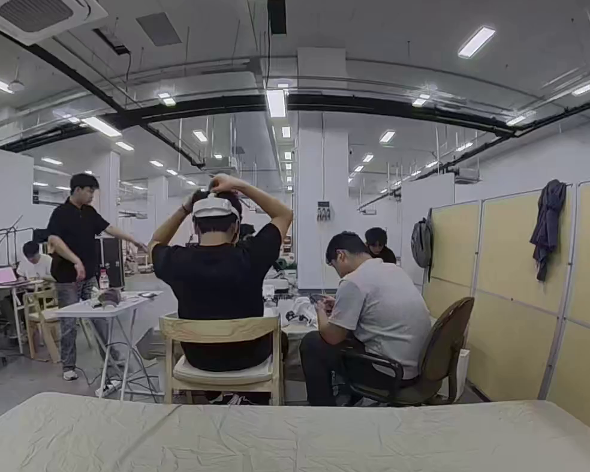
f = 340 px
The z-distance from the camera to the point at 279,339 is 151.1 cm.
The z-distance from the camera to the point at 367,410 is 95.0 cm.
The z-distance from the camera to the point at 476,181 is 932.3 cm.
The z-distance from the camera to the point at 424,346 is 126.6 cm.
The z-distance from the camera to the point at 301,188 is 673.0 cm.
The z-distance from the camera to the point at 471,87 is 712.7 cm.
